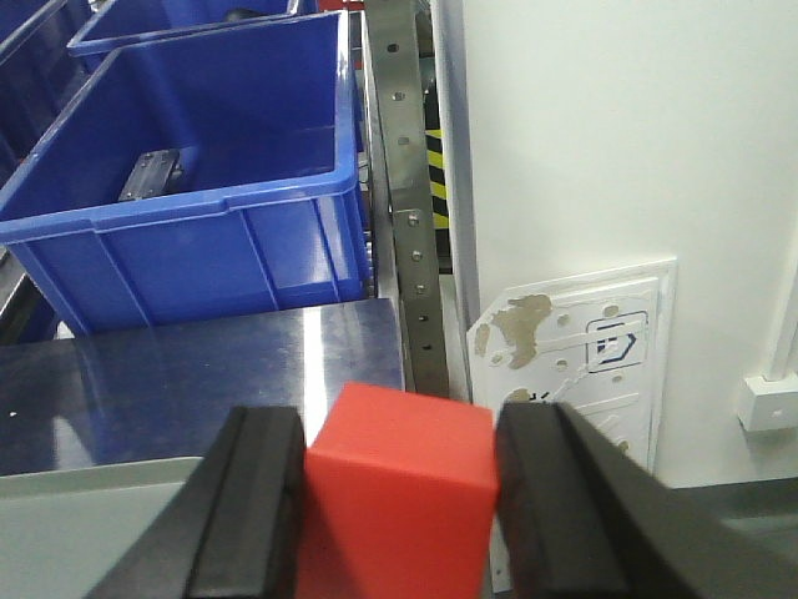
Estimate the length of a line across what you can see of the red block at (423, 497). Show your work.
True size ~ 2.9 cm
Edges: (308, 489), (494, 502)
Size in the image = sqrt((494 - 308)**2 + (502 - 489)**2) = 186 px
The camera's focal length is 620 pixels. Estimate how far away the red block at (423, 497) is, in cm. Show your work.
Depth = focal length * true size / size in the image = 620 * 2.9 / 186 = 9.7 cm
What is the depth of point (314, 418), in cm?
49.3
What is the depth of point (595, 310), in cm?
87.3
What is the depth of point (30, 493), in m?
0.457
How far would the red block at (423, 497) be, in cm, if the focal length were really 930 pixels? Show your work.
Depth = focal length * true size / size in the image = 930 * 2.9 / 186 = 14.5 cm
